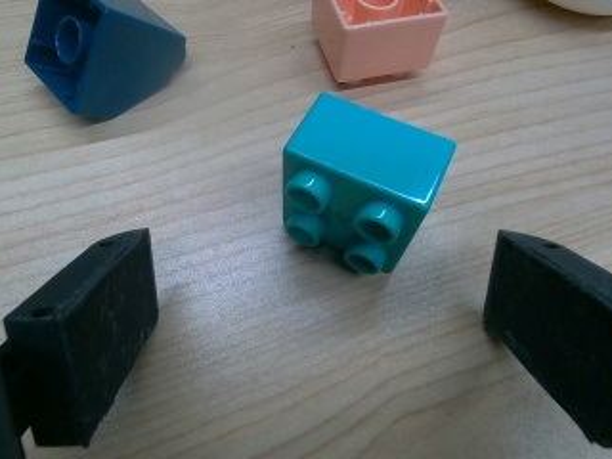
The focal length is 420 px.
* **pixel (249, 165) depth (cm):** 12.3
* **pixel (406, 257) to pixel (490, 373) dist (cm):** 3.3
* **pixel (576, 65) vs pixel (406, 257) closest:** pixel (406, 257)
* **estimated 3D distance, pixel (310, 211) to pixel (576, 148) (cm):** 9.4
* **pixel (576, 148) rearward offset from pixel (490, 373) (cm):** 3.4
